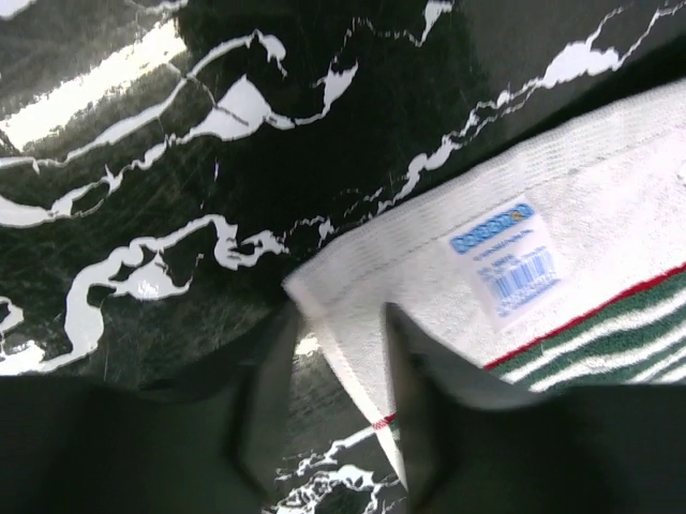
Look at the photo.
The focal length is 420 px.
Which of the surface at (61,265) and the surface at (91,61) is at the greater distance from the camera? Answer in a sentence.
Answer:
Between the surface at (61,265) and the surface at (91,61), the more distant from the lens is the surface at (61,265).
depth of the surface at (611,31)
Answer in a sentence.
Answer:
Relative to the camera, the surface at (611,31) sits at a depth of 5.2 in.
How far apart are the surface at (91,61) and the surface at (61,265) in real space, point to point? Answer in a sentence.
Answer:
The Euclidean distance from the surface at (91,61) to the surface at (61,265) measures 2.4 in.
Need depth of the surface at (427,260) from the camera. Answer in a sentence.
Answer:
In this image, the depth of the surface at (427,260) is roughly 5.9 in.
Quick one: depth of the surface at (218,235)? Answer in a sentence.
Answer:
From the lens, the surface at (218,235) is about 5.3 in away.
